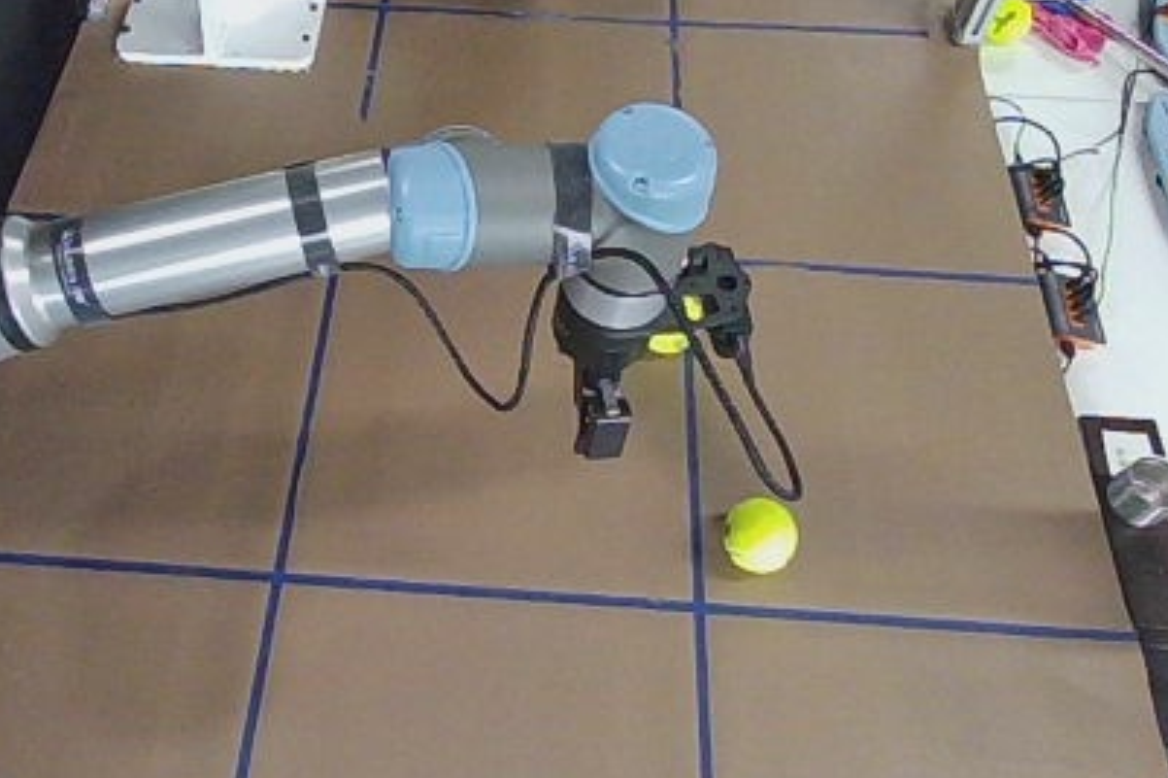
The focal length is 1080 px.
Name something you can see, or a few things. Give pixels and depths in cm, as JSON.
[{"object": "small metal cup", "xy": [1143, 493], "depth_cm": 107.8}]
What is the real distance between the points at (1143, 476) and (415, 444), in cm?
74.1
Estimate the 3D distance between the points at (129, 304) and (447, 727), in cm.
47.7
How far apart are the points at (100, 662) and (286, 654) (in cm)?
16.9
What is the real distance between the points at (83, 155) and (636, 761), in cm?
92.9
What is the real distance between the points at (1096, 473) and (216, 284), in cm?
90.2
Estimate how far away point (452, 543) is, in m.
1.041
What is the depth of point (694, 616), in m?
1.001
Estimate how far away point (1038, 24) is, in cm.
157.5
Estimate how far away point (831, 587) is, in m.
1.015
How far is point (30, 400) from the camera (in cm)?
112.7
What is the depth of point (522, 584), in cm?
101.9
